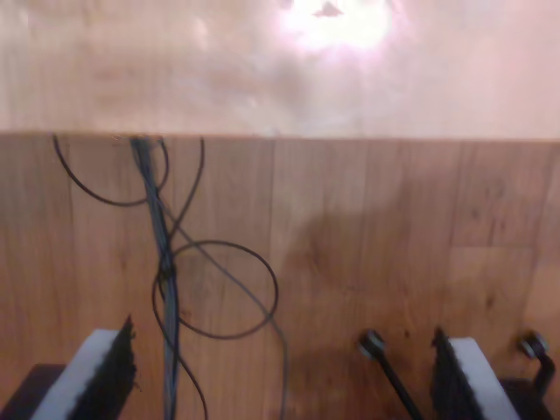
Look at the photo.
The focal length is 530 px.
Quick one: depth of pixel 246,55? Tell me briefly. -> Pixel 246,55 sits 28.7 centimetres from the camera.
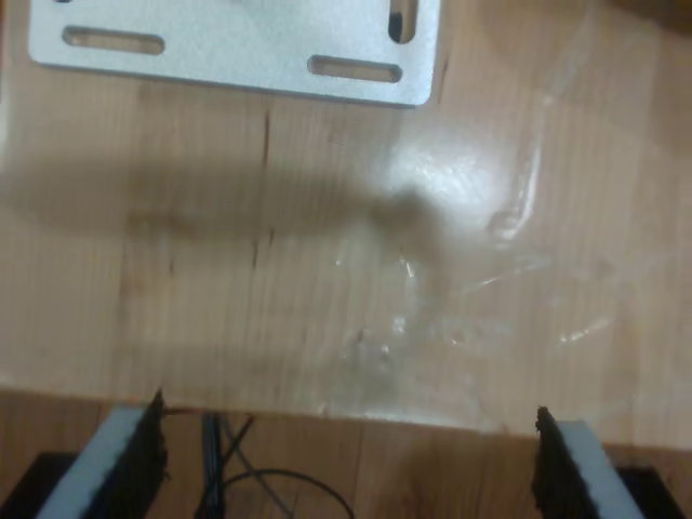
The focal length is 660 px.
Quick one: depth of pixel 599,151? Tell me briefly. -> Pixel 599,151 sits 24.0 centimetres from the camera.
